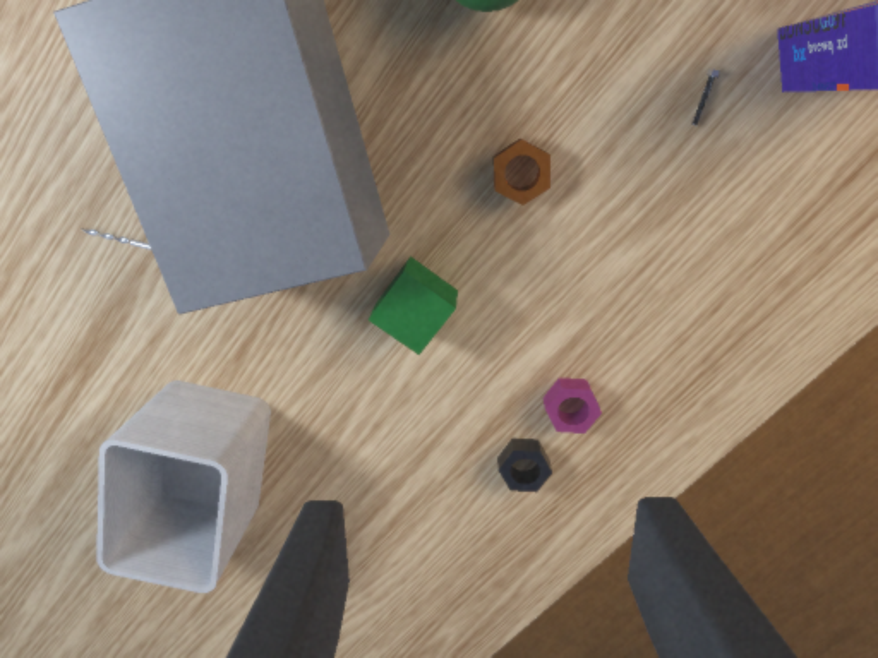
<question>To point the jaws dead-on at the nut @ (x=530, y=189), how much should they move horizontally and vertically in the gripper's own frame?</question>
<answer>It needs 4.2 cm right and 3.3 cm up.</answer>
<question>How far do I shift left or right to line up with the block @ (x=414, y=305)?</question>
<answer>2.5 cm left, roughly.</answer>
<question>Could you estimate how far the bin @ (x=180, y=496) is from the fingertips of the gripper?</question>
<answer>39.5 cm from the fingertips.</answer>
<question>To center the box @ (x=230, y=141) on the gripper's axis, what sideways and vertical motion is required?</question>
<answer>Move the gripper 10.8 cm left and 6.6 cm up.</answer>
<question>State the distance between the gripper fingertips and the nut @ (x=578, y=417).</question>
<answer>29.5 cm away.</answer>
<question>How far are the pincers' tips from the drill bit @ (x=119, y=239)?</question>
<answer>35.6 cm from the fingertips.</answer>
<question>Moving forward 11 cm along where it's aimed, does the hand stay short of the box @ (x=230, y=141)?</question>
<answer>yes</answer>
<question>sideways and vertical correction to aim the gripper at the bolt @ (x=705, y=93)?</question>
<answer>Move 13.9 cm right and 8.5 cm up.</answer>
